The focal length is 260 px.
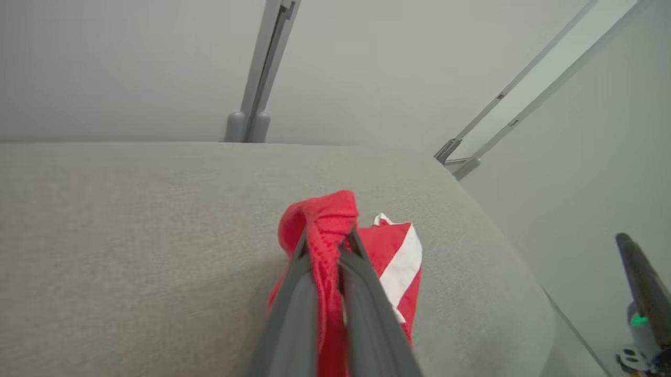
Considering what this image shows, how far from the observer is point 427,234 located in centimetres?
43.4

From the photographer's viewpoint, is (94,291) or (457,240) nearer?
(94,291)

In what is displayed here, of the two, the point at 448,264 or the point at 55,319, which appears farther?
the point at 448,264

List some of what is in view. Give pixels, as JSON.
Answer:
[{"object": "red shorts", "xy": [400, 251]}]

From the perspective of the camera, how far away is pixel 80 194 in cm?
23.1

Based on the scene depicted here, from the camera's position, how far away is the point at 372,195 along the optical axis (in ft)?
1.409

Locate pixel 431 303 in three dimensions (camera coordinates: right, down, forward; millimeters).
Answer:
(130, 162, 343)

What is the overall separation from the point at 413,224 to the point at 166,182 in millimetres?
354

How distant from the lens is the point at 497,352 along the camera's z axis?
0.359 metres

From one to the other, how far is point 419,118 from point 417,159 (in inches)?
17.41

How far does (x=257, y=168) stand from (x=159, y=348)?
22.1 cm

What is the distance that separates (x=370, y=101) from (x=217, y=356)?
0.763 meters

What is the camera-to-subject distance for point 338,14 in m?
0.554

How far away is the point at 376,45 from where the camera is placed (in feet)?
2.156

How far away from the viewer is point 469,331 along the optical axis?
1.153ft

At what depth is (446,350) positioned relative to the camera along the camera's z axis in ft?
1.030

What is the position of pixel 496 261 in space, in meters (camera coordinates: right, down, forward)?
(0.311, 0.152, 0.490)
